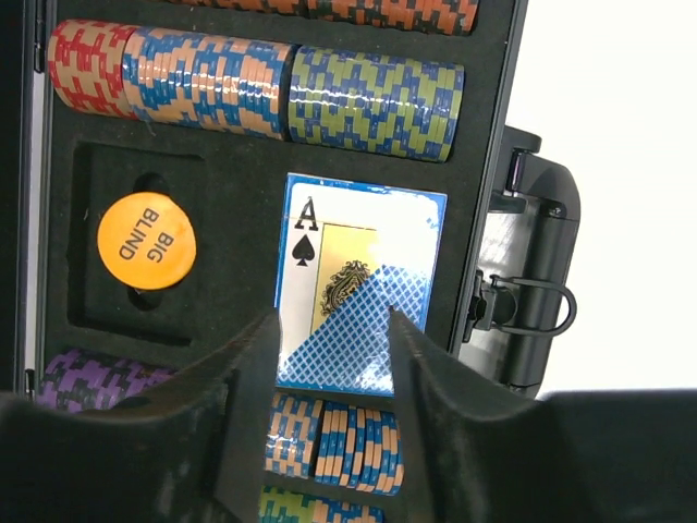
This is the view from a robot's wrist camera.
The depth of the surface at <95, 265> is twenty-two centimetres.
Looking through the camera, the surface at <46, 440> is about four centimetres away.
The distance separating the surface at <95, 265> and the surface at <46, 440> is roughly twenty-one centimetres.
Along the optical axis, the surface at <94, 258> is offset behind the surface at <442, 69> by five centimetres.
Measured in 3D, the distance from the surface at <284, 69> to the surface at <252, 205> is six centimetres.
